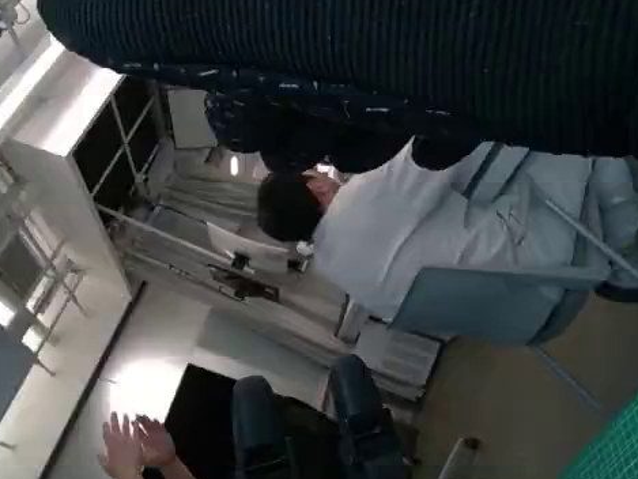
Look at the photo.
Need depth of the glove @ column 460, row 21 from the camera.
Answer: 7 centimeters or so.
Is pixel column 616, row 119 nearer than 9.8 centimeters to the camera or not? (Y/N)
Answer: Y.
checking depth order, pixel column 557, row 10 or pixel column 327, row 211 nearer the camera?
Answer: Pixel column 557, row 10 is nearer the lens.
